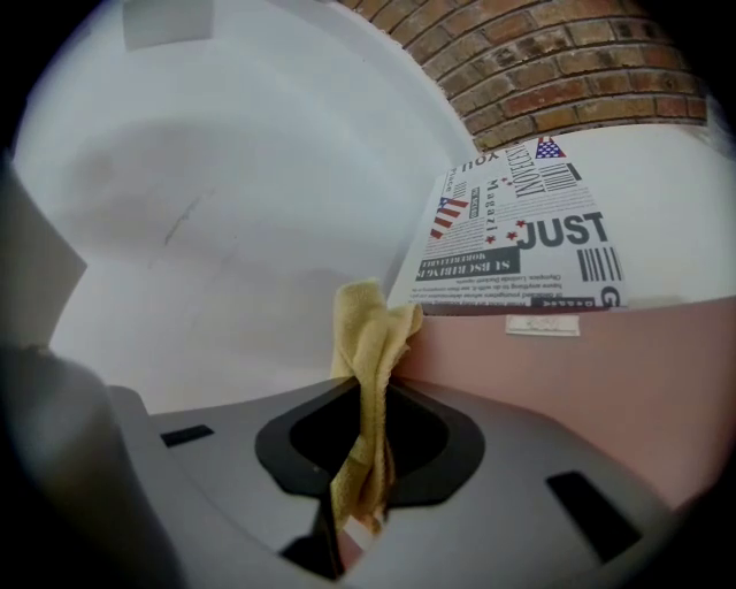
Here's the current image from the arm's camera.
How far is it from the surface at 406,186 over to the surface at 235,242 in m? Leave out the unit.
Answer: 0.388
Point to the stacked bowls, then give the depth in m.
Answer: no stacked bowls in this image
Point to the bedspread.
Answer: can't see any bedspread
Point to the crumpled yellow cloth.
Answer: 370,333
Tell me how far into the scene the surface at 441,234 sits, measured from the camera. I need it in m. Leave out the unit.
Answer: 0.188
